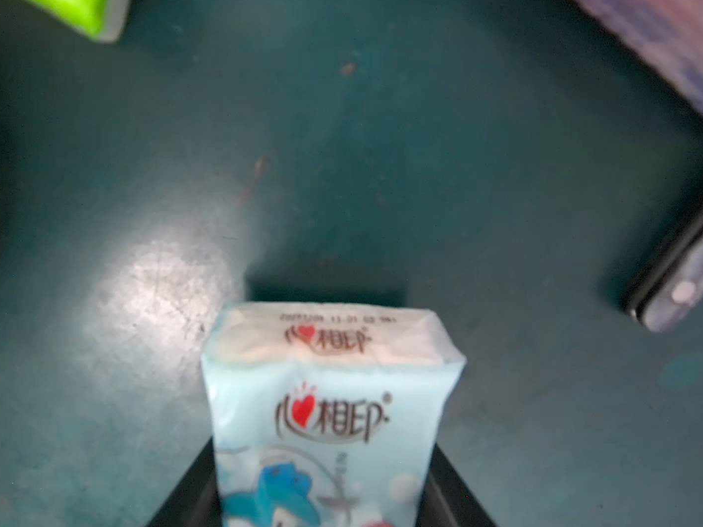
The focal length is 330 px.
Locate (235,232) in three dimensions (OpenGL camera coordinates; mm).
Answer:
(-31, 8, -85)

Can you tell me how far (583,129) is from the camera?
9.2 cm

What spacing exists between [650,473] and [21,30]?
0.733ft

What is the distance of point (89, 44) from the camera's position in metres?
0.07

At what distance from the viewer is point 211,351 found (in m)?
0.06

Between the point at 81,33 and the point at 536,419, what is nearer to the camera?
the point at 81,33

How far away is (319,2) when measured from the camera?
74mm

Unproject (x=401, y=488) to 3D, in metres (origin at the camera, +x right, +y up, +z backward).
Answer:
(0.010, -0.043, -0.072)

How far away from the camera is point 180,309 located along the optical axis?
8.9 cm

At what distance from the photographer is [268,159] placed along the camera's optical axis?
0.268 feet

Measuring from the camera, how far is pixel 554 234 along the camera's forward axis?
100 mm

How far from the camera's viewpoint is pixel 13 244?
7.7cm

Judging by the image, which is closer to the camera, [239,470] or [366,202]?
[239,470]

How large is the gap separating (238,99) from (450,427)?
0.363 feet

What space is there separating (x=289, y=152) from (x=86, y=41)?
0.169 feet

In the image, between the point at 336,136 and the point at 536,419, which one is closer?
the point at 336,136

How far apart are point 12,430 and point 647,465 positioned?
0.21m

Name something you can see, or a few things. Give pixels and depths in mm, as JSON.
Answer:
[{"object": "light blue pack", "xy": [326, 410], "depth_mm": 64}]
